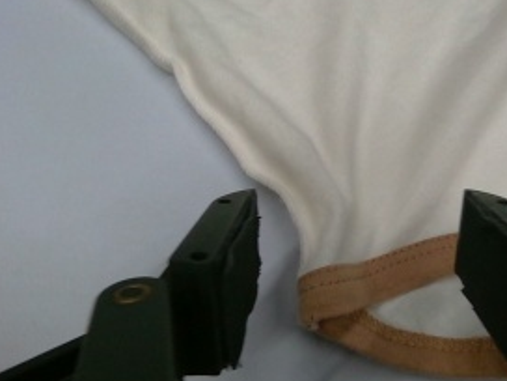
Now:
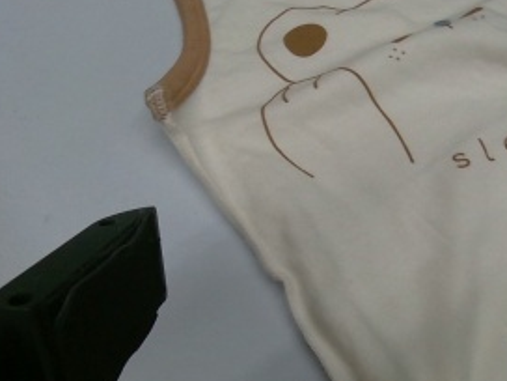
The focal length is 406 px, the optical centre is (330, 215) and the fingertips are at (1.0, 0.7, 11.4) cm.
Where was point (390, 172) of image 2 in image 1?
out of view
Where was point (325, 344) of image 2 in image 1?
[217, 114]
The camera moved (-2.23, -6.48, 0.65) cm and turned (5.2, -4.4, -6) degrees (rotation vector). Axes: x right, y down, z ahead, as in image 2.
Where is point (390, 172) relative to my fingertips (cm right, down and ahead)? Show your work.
Match in image 1: out of view, so can't triangulate
Estimated depth ≈ 16.9 cm
Right of the camera = (x − centre x) × depth / focal length = (390 − 330) × 16.9 / 406 = 2.5 cm
Down from the camera = (y − centre y) × depth / focal length = (172 − 215) × 16.9 / 406 = -1.8 cm
Offset = (right, down, depth) − fingertips = (2.5, -1.8, 16.9) − (1.0, 0.7, 11.4) = (1.5, -2.5, 5.5) cm
Between the fingers? no
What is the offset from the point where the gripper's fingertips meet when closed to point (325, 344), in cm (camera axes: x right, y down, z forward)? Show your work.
Match in image 1: (217, 114)
Lens distortion: small
With the camera's turn undone = (217, 114) rotated by (-5.2, 4.4, 6) degrees = (261, 145)
Parallax in y = 145 − 344 = -199 px
Pixels from centre = 145 − 215 = -70 px
Depth = (focal length × move down − pixels from centre × move ahead) / parallax = (406 × (-6.48) − (-70) × 0.65) / (-199) = (-2630.88 − (-45.5)) / (-199) = -2585.38 / (-199) = 13.0 cm
Right of the camera = (x − centre x) × depth / focal length = (325 − 330) × 13.0 / 406 = -0.2 cm
Down from the camera = (y − centre y) × depth / focal length = (344 − 215) × 13.0 / 406 = 4.1 cm
Offset = (right, down, depth) − fingertips = (-0.2, 4.1, 13.0) − (1.0, 0.7, 11.4) = (-1.2, 3.4, 1.6) cm
Between the fingers? no
